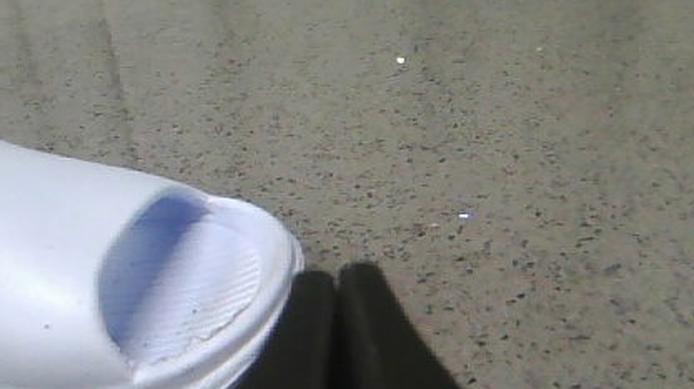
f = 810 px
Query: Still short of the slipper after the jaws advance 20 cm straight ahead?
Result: no
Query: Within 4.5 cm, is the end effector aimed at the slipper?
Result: no
